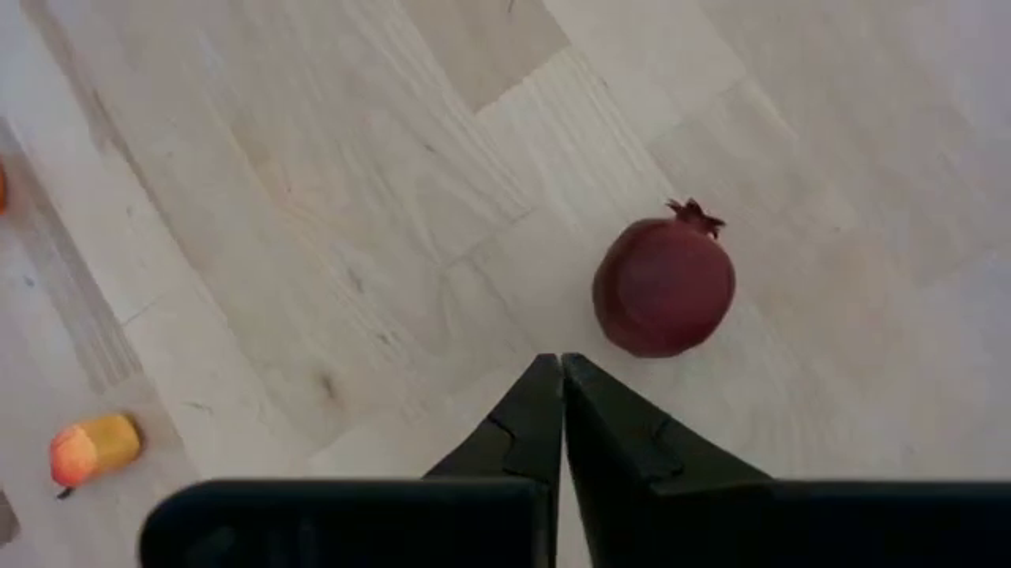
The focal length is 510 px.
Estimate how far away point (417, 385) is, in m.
0.206
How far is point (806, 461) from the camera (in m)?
0.180
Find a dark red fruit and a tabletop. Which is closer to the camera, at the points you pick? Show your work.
Dark red fruit: pixel (664, 284), depth ≈ 15.3 cm
Tabletop: pixel (316, 188), depth ≈ 21.6 cm
Comparison: 15.3 < 21.6
Closer: dark red fruit
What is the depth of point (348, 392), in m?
0.211
